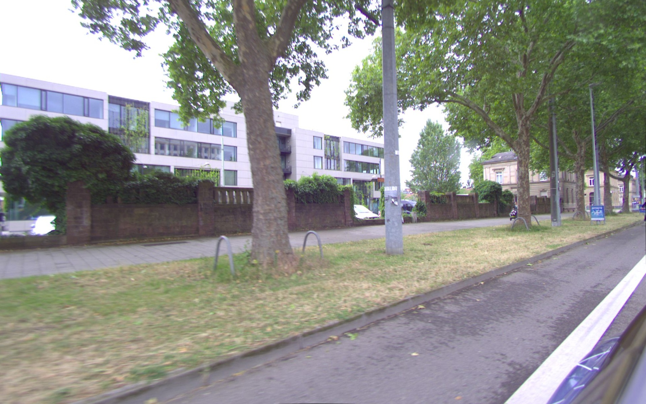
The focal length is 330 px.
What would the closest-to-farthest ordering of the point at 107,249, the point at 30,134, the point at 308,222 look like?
the point at 107,249 → the point at 30,134 → the point at 308,222

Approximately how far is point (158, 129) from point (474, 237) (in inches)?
1763

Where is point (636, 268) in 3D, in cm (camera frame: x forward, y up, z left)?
(728, -147, -692)

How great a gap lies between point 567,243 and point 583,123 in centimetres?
1900

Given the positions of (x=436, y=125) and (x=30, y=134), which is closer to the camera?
(x=30, y=134)

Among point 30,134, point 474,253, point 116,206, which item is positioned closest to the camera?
point 474,253

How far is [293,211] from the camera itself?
18381 millimetres

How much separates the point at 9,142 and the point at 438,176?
5181 centimetres

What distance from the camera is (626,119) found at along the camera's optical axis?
32.4 m

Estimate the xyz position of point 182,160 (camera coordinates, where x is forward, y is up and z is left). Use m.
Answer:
(48.18, 5.17, 19.68)

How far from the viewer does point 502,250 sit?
8904mm

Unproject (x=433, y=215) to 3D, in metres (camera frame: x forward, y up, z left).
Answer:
(27.99, -1.41, -9.59)

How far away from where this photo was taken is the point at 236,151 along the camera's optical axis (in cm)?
5394

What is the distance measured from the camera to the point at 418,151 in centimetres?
5608

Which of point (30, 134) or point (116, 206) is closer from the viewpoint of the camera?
point (30, 134)

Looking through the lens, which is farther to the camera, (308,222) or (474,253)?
(308,222)

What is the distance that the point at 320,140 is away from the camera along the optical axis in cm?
6641

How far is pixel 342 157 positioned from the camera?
2748 inches

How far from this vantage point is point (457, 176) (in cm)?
5028

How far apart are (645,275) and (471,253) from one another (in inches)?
131

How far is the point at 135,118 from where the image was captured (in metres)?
44.5

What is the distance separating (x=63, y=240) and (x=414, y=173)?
5191cm

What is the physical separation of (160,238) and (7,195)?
5.15 metres
